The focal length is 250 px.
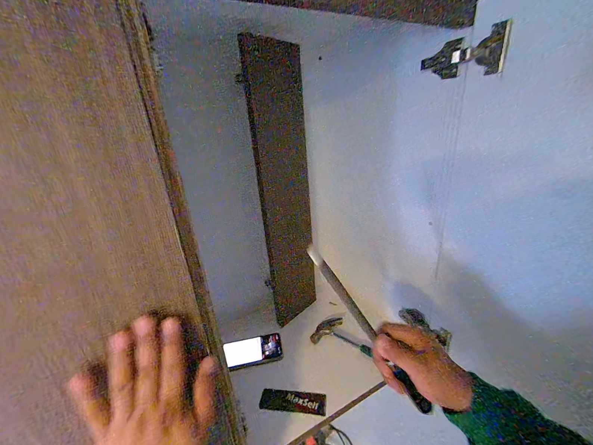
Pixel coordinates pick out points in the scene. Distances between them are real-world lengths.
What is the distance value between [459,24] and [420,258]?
416 mm

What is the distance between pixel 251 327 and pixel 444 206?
50.0cm

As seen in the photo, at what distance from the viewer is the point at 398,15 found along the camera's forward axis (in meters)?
0.471

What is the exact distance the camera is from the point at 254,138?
55.3 centimetres

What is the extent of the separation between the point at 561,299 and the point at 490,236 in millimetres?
113

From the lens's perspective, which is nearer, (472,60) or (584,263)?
(584,263)

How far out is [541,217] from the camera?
0.289m

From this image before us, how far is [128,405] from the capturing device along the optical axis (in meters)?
0.235

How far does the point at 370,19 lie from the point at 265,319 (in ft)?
2.275

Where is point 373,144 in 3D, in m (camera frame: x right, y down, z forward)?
(0.184, -0.187, 0.610)

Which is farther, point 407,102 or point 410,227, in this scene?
point 410,227

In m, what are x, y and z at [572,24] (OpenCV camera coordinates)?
(0.256, -0.184, 0.236)

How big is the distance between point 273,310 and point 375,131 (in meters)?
0.493

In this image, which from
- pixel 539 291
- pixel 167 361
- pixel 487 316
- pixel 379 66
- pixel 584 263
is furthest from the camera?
pixel 379 66

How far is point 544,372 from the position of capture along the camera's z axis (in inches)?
16.73

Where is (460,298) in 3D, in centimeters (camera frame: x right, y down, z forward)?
(32.3, 14.9, 50.0)

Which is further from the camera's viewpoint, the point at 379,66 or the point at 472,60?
the point at 379,66

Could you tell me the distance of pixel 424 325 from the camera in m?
0.578

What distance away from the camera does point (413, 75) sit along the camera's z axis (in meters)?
0.475

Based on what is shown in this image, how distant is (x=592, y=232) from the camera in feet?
0.791

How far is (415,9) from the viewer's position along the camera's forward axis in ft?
1.460

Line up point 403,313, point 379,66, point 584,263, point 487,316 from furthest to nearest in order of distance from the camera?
point 403,313 → point 379,66 → point 487,316 → point 584,263

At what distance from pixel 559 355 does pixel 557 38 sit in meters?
0.444
